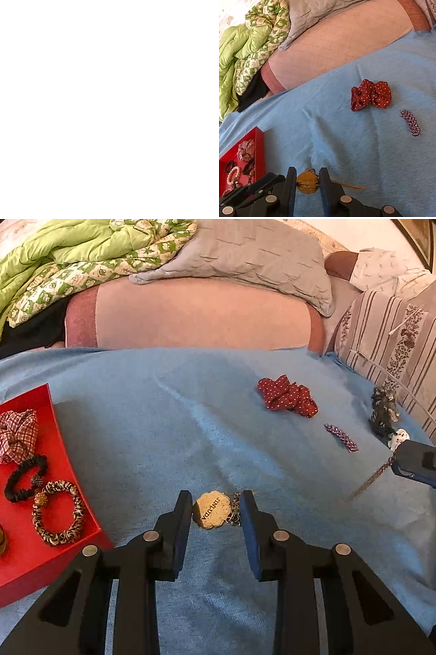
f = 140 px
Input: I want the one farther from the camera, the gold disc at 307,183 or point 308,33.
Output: Point 308,33.
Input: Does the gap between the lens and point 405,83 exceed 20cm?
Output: yes
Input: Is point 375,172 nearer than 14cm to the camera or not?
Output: no
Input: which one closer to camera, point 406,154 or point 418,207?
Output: Going with point 418,207.
